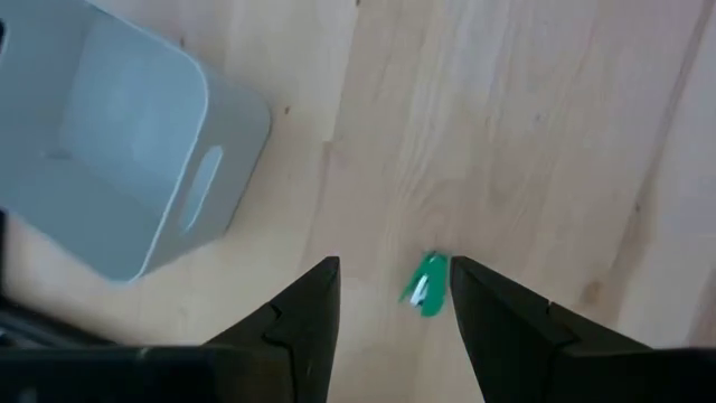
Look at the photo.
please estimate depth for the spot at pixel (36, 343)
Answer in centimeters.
31.6
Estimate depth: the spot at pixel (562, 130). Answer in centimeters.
21.1
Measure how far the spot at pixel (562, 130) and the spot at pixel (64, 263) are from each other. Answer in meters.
0.411
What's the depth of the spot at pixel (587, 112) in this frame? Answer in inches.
8.2
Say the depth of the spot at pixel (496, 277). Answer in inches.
3.5
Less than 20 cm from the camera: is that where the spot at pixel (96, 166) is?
No.
